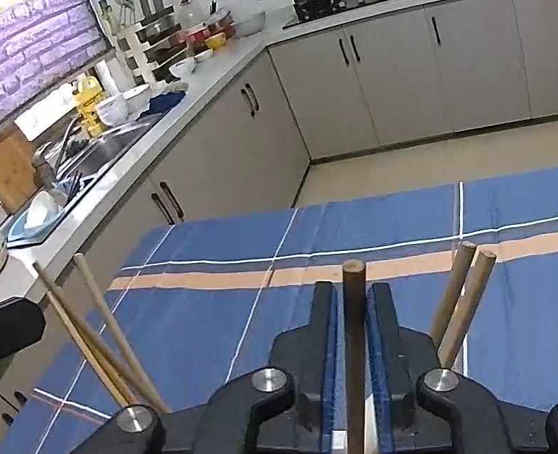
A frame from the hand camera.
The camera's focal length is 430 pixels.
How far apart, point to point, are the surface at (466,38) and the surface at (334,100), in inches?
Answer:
28.1 inches.
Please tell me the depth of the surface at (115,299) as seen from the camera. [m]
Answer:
0.577 meters.
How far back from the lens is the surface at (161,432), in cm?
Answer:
7.2 centimeters.
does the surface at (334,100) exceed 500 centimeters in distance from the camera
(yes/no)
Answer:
No.
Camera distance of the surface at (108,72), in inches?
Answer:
69.9 inches.
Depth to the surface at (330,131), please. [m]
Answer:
2.195 meters.
